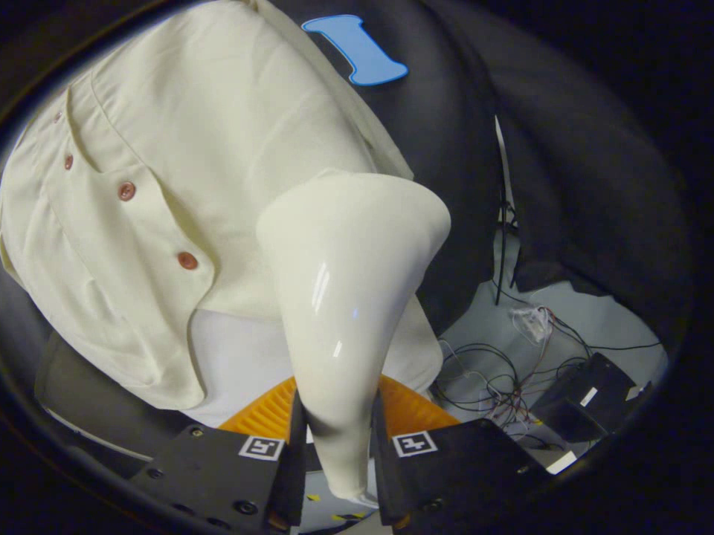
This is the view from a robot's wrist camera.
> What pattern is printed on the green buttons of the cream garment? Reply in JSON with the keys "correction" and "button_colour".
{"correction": "The buttons are not green, and no printed pattern is visible on them.", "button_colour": "reddish-brown"}
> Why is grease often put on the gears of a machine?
Grease reduces friction and wear where the gear teeth rub together.
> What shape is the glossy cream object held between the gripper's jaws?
A funnel-like cone, wide at the top
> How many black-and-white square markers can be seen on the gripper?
There are two black-and-white square markers on the gripper.
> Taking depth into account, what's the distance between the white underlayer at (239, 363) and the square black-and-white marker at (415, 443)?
0.169 m
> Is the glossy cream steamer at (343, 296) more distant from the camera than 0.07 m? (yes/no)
yes
